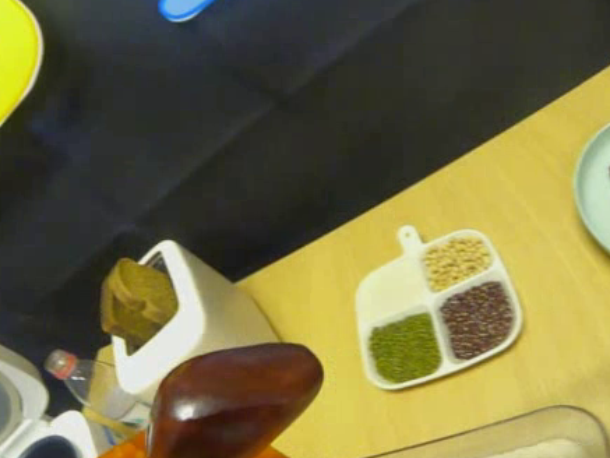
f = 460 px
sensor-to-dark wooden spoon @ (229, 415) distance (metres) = 0.073
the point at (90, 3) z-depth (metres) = 0.448
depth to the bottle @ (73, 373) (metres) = 0.372
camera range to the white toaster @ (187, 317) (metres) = 0.387
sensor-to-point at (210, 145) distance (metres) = 0.595
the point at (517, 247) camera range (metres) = 0.418
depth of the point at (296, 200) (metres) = 0.662
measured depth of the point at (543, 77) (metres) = 0.570
